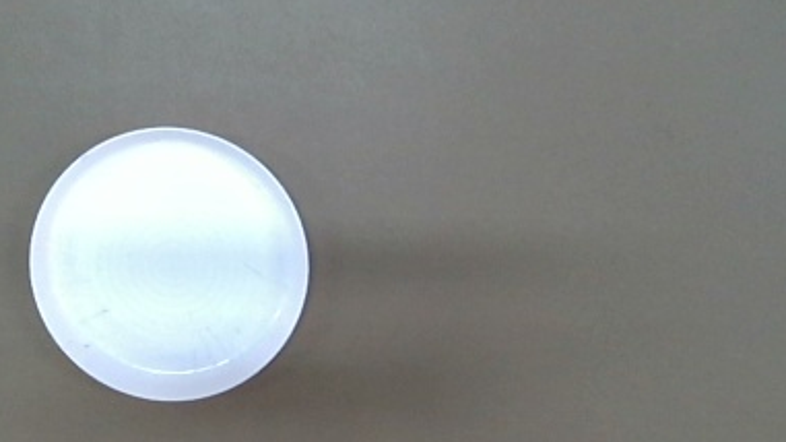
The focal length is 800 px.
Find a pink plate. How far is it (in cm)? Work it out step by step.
Pixel: (172, 259)
Edge pixels: (29, 265), (310, 265)
Apparent size = 310 − 29 = 281 px
Real size ≈ 18.6 cm
Depth = focal length × real size / apparent size = 800 × 18.6 / 281 = 53.0 cm
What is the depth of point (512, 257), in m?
0.546
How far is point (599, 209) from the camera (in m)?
0.540
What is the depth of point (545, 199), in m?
0.539
